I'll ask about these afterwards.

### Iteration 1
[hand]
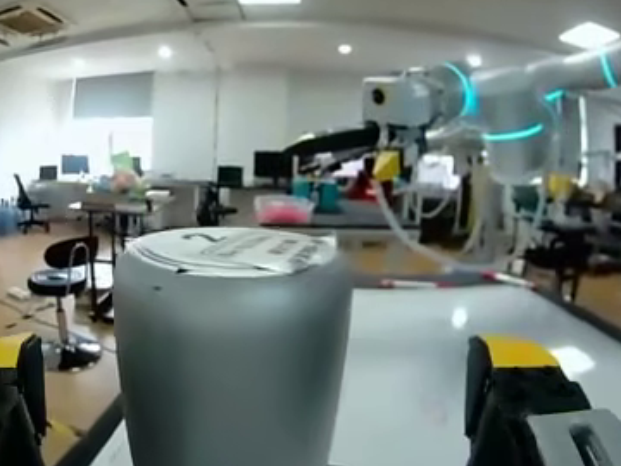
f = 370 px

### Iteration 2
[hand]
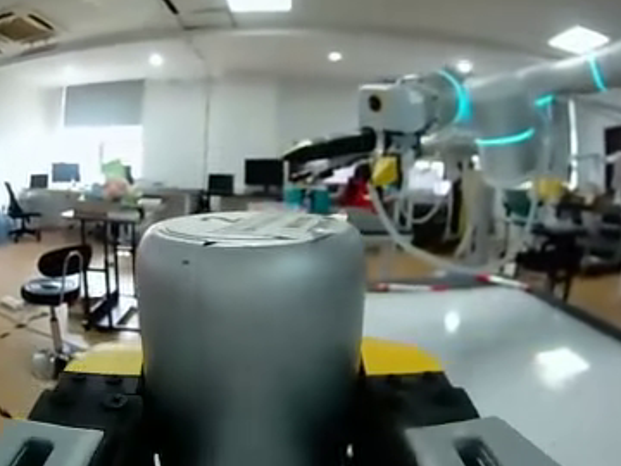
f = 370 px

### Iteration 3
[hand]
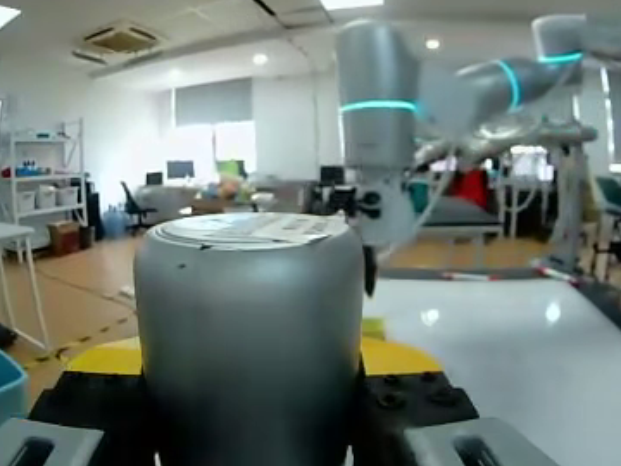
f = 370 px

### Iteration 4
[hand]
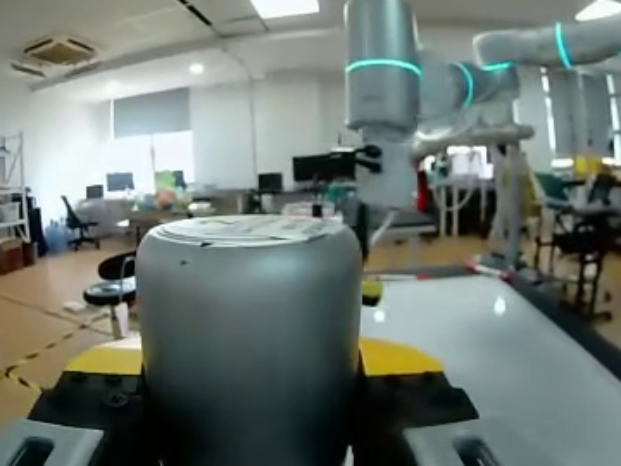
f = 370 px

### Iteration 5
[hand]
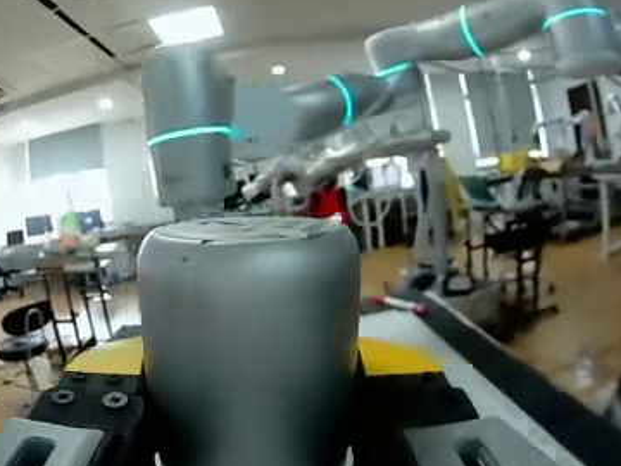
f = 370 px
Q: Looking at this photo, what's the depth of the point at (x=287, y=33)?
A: Roughly 3.47 m.
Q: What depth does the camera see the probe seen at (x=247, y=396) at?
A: Roughly 0.07 m.
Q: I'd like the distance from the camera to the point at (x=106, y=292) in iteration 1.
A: Roughly 2.16 m.
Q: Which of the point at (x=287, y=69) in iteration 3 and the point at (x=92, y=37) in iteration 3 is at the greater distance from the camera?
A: The point at (x=287, y=69) in iteration 3.
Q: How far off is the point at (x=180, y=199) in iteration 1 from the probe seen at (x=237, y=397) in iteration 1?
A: Roughly 4.86 m.
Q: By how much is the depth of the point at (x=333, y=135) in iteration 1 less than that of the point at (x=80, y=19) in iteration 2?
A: 2.27 m.
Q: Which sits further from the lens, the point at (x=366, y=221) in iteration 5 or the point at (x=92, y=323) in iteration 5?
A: The point at (x=366, y=221) in iteration 5.
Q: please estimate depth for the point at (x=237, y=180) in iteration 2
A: Roughly 4.58 m.
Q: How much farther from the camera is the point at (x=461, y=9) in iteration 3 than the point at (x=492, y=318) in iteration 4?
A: 2.57 m.
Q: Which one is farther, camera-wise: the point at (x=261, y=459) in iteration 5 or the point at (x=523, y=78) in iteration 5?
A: The point at (x=523, y=78) in iteration 5.
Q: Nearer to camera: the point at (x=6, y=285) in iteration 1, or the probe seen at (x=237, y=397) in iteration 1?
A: The probe seen at (x=237, y=397) in iteration 1.
